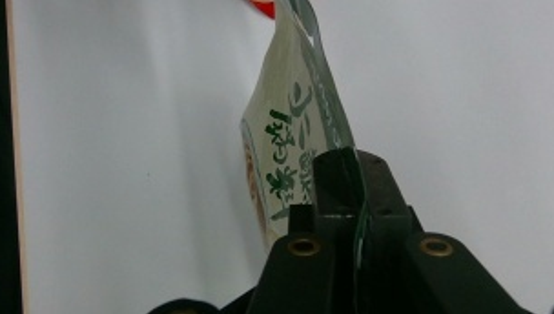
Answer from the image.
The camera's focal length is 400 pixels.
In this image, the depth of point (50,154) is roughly 253 mm.
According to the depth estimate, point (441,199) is 271 mm from the camera.
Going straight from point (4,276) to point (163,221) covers 122 mm.
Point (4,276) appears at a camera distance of 279 mm.
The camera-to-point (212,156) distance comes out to 262 mm.
